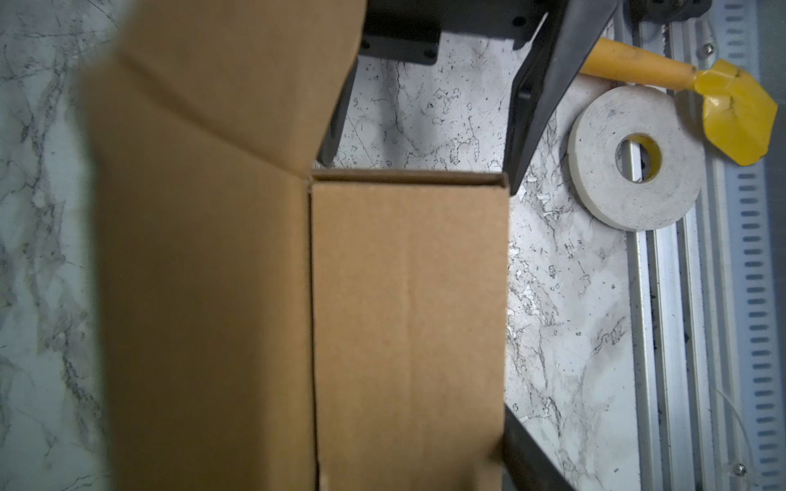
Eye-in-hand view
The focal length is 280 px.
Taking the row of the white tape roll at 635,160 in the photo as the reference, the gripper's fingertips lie below it.
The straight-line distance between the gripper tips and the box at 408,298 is 1.9 inches.
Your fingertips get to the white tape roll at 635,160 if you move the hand 8.4 inches to the right, 1.8 inches up and 7.6 inches forward.
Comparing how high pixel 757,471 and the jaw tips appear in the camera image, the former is lower.
